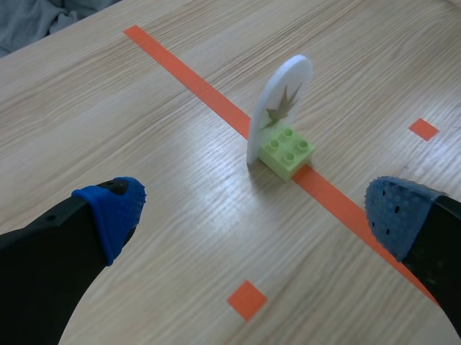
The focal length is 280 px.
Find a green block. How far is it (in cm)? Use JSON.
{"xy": [285, 152], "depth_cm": 22.5}
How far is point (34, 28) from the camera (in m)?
0.500
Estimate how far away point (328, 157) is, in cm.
24.6
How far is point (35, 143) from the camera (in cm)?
27.1
